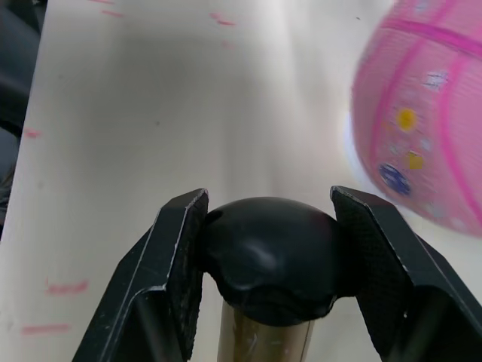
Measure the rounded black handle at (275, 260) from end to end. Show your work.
Real span ≈ 3.5 cm
Edges: (213, 278), (345, 240)
Span in the image = √((345 − 213)² + (278 − 240)²) = 137 px
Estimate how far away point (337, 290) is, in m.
0.07
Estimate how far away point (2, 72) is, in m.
0.32
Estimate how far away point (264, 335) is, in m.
0.07
